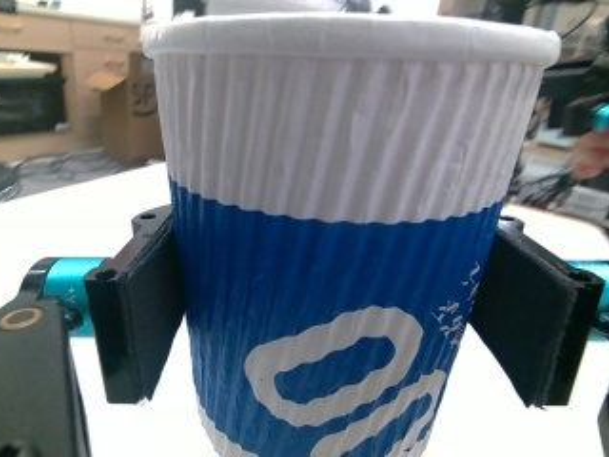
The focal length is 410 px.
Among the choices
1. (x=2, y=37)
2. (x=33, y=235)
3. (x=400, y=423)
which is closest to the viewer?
(x=400, y=423)

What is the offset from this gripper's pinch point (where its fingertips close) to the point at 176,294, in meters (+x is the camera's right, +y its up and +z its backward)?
(-0.032, -0.008, 0.027)

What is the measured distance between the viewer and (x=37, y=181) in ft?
6.713

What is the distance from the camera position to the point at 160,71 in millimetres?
66

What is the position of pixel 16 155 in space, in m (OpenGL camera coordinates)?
(-1.643, 0.418, -2.245)

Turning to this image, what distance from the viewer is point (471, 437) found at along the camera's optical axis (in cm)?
20.3

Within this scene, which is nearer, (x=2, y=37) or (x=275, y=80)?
(x=275, y=80)

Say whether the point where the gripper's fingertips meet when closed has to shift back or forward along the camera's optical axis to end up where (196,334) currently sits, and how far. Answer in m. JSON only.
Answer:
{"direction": "back", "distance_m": 0.030}

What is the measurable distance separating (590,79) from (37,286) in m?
0.409

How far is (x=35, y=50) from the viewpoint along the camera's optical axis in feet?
7.141

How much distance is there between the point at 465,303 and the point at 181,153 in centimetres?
5.7

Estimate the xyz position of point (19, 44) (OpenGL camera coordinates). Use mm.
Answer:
(-1525, 985, -2107)

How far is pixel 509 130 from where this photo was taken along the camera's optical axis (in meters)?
0.063

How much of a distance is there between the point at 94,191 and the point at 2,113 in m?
2.300

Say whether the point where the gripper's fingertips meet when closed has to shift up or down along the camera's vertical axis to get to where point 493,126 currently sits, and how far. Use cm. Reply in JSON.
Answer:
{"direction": "up", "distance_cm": 2.1}

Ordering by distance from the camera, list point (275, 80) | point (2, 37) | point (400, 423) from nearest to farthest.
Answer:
point (275, 80)
point (400, 423)
point (2, 37)

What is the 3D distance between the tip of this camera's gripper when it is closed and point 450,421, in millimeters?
150

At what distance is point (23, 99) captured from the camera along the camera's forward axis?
2.207 meters

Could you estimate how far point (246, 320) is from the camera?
0.071 meters

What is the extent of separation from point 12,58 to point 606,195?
9.704 feet

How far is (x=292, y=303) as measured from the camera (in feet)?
0.218

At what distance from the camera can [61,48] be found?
2300mm

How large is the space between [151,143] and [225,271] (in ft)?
8.659

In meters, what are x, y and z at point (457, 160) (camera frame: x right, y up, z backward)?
(0.022, 0.010, -0.060)

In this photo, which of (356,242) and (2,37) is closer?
(356,242)
